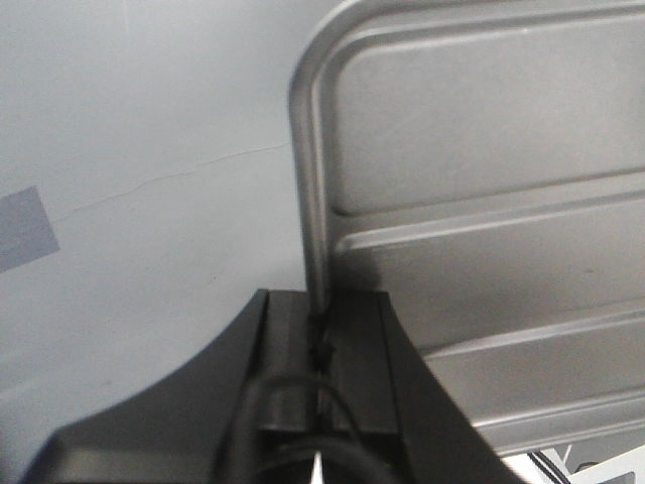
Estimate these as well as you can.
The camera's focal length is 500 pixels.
### If I'm looking through this camera, how far away is the spot at pixel (55, 446)? [millimeters] Format: JSON
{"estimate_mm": 55}

### What's the camera's distance to the spot at pixel (565, 222)? [millimeters] Format: JSON
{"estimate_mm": 123}

### In terms of depth, which comes first from the camera: the spot at pixel (503, 253) or the spot at pixel (450, 98)? Format: JSON
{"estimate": "spot at pixel (450, 98)"}

### If I'm looking through this camera, how far away is the spot at pixel (622, 343)? [millimeters] Format: JSON
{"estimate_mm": 153}

### Nearer to camera: the spot at pixel (521, 133), or the spot at pixel (413, 378)? Format: JSON
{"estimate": "spot at pixel (413, 378)"}

### How far is the spot at pixel (503, 253) from the spot at pixel (450, 98)? [millimeters] Format: JSON
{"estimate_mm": 49}

